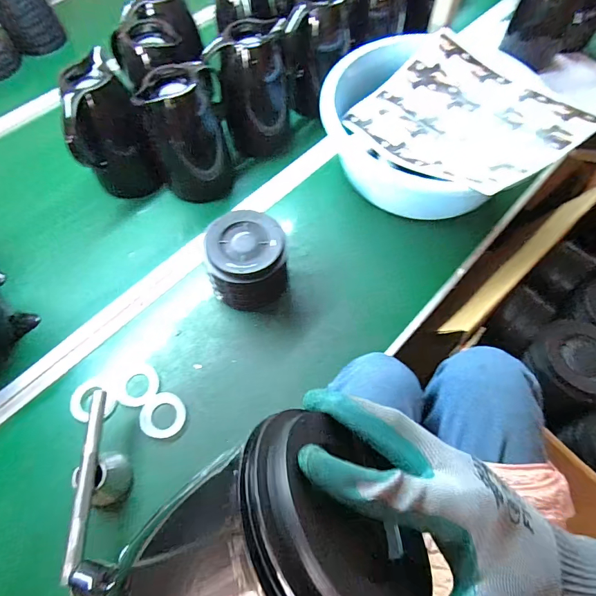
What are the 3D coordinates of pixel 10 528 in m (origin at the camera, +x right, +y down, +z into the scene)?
(-0.419, 0.335, 0.562)

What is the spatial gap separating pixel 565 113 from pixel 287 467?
725mm

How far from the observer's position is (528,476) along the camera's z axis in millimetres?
378

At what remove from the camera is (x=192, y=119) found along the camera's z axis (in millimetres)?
614

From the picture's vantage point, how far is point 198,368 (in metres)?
0.57

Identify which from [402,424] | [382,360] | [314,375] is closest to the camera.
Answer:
[402,424]

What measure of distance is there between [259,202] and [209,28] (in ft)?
1.28

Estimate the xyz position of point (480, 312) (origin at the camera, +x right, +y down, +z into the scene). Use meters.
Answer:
(0.279, 0.022, 0.589)

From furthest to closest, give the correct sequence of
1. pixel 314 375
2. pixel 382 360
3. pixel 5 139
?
pixel 5 139 → pixel 314 375 → pixel 382 360

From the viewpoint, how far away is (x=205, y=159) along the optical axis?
26.58 inches

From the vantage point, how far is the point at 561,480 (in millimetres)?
383

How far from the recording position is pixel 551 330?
0.56 meters

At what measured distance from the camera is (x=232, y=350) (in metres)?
0.58

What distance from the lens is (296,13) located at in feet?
2.17

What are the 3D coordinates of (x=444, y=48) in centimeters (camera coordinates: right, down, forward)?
(26.9, -45.8, 71.0)

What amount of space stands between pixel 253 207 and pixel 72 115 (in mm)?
303

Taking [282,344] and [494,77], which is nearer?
[282,344]

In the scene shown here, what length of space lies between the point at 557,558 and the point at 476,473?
0.168 ft

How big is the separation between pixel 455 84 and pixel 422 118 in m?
0.09

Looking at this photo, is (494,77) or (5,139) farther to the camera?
(5,139)

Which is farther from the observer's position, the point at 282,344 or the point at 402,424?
the point at 282,344

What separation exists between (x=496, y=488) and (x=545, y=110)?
0.67 m

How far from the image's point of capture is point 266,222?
0.57 m
